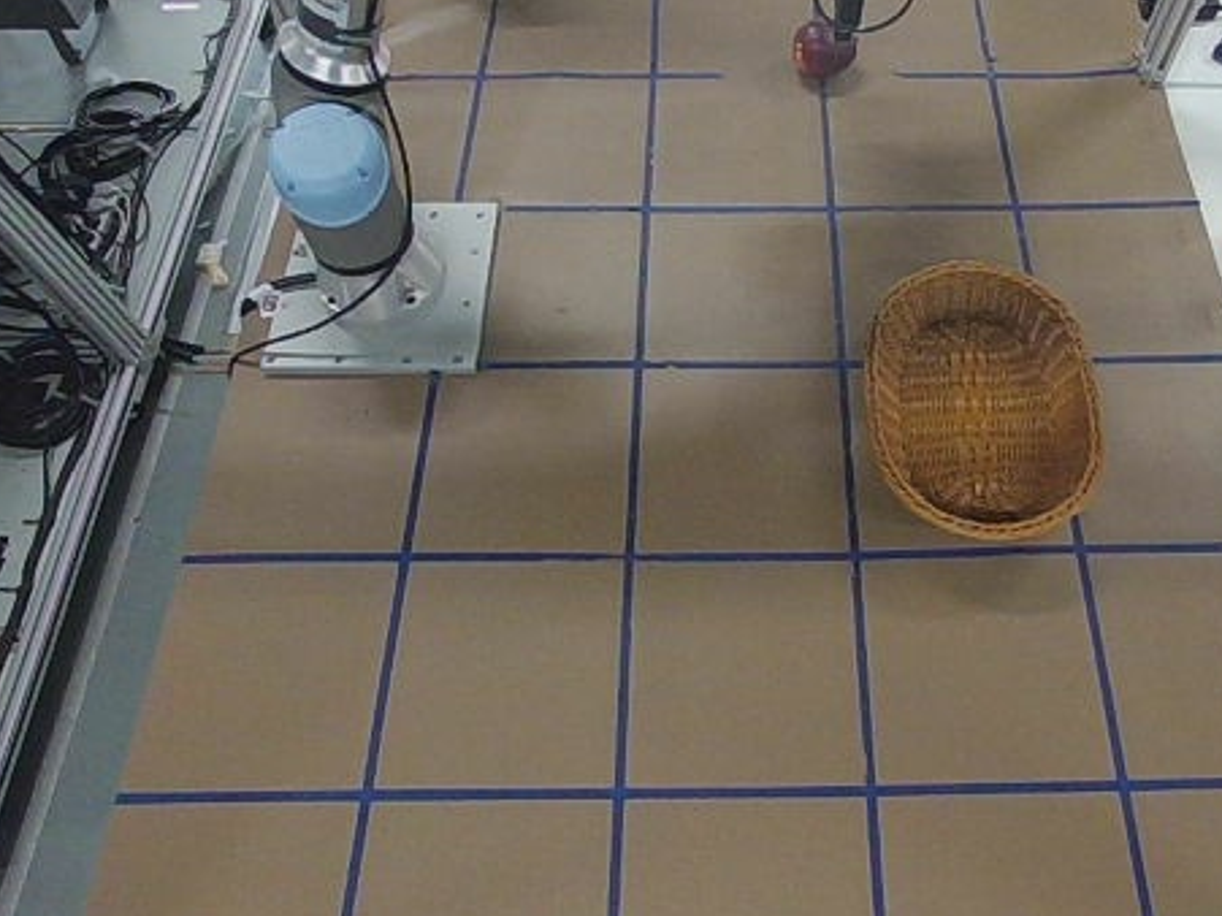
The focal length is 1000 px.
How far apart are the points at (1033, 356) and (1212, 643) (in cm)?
36.0
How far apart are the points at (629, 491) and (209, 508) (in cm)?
45.6
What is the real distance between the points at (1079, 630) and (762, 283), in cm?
54.1
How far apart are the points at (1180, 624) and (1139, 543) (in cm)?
9.1
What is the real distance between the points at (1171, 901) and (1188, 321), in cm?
64.7
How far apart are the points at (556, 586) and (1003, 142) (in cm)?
83.4
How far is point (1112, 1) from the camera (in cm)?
149.5
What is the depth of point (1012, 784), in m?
0.947
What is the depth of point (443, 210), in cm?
128.1
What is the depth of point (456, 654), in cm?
101.0
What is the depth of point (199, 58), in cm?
239.2
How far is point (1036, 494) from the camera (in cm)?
107.5
